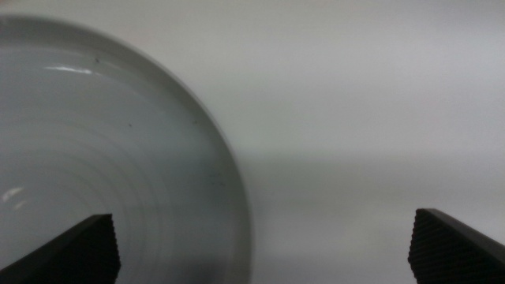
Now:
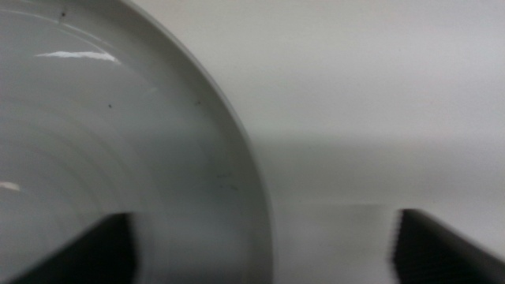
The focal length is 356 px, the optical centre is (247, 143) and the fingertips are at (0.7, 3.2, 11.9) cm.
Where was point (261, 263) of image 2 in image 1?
[243, 250]
